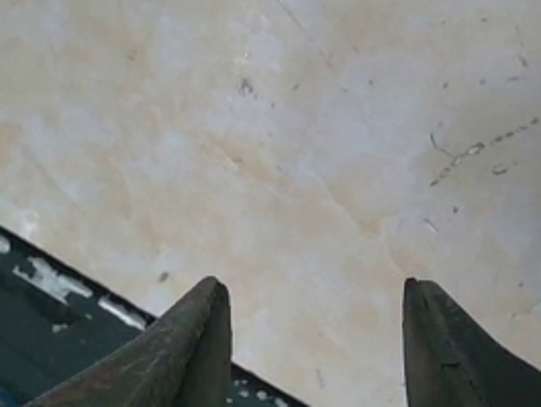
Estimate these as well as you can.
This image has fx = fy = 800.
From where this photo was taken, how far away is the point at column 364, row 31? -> 20.1 cm from the camera.
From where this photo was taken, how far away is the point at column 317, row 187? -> 22.0 cm from the camera.
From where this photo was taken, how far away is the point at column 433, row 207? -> 20.4 cm from the camera.
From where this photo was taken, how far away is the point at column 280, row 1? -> 21.1 cm from the camera.
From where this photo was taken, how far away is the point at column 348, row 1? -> 20.1 cm from the camera.
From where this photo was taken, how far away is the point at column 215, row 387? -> 12.8 cm from the camera.
